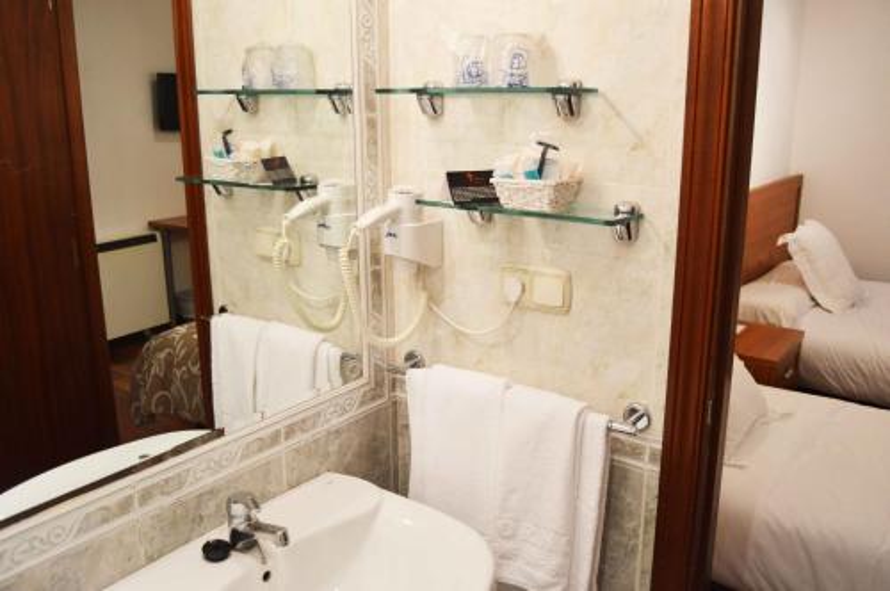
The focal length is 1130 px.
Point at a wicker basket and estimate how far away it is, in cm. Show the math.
Pixel: (536, 194)
Opposite edges: (497, 191), (577, 194)
Span in the image = √((577 - 497)² + (194 - 191)²) = 80 px
Real span ≈ 16.5 cm
Distance = focal length · real span / span in the image = 1130 · 16.5 / 80 = 233.1 cm
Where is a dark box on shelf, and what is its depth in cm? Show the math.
Pixel: (472, 189)
Opposite edges: (449, 182), (497, 196)
Span in the image = √((497 - 449)² + (196 - 182)²) = 50 px
Real span ≈ 10.9 cm
Distance = focal length · real span / span in the image = 1130 · 10.9 / 50 = 246.3 cm
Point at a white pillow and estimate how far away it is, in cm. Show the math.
Pixel: (743, 408)
Opposite edges: (730, 460), (746, 367)
Span in the image = √((746 - 730)² + (460 - 367)²) = 94 px
Real span ≈ 30.4 cm
Distance = focal length · real span / span in the image = 1130 · 30.4 / 94 = 365.4 cm
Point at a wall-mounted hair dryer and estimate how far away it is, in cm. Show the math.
Pixel: (410, 250)
Opposite edges: (378, 207), (465, 333)
Span in the image = √((465 - 378)² + (333 - 207)²) = 153 px
Real span ≈ 34.8 cm
Distance = focal length · real span / span in the image = 1130 · 34.8 / 153 = 257.0 cm
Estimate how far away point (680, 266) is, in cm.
224.1
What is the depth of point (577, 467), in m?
2.386
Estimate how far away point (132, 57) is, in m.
2.204
